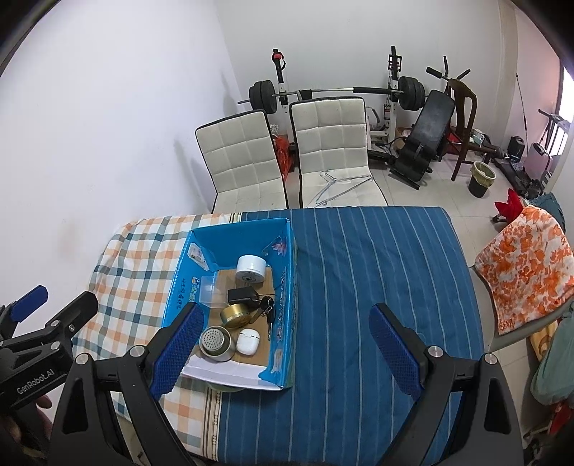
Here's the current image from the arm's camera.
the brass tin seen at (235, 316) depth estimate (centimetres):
42.8
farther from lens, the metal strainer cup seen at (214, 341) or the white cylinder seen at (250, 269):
white cylinder
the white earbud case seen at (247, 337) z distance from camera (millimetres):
420
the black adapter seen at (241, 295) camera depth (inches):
17.7
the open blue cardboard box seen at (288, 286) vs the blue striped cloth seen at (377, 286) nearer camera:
open blue cardboard box
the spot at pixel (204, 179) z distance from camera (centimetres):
138.4
